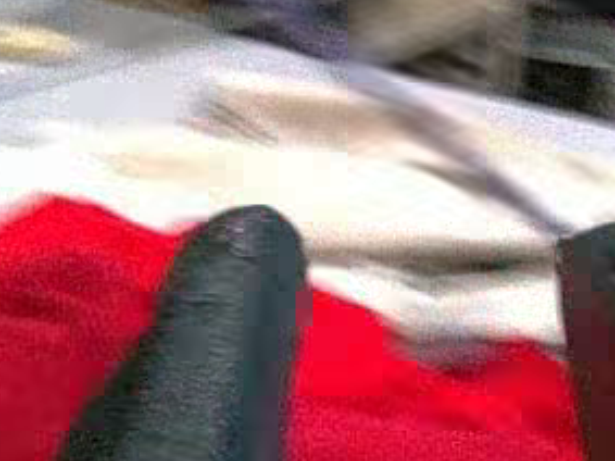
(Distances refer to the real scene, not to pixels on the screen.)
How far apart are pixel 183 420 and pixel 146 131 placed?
51.8 centimetres

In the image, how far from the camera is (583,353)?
9.1cm

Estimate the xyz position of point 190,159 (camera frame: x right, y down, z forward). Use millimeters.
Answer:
(-72, -44, 543)

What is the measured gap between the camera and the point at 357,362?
1.063 ft

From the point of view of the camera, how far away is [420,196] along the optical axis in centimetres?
51.6

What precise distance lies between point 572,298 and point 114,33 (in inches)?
32.32

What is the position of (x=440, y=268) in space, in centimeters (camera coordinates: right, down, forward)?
(7.1, 2.0, 47.5)

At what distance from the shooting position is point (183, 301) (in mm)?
77

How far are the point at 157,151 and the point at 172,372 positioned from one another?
1.609ft

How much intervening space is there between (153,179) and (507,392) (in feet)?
0.862

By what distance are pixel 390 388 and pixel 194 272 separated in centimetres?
23.9

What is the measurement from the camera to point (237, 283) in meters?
0.080

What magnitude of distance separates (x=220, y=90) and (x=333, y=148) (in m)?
0.092

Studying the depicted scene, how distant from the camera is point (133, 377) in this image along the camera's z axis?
7.0 centimetres

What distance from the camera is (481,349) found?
371mm

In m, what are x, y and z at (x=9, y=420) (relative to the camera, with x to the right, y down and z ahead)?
(-0.090, 0.057, 0.272)

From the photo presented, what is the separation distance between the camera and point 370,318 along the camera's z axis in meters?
0.362

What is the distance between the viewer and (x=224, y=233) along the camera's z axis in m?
0.090
